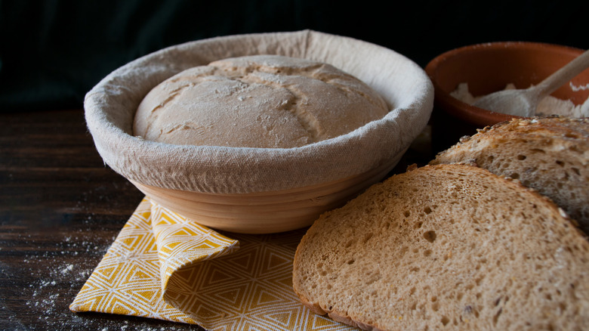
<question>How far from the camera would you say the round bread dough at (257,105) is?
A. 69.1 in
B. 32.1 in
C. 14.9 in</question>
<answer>C</answer>
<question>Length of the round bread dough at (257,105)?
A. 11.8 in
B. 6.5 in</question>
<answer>B</answer>
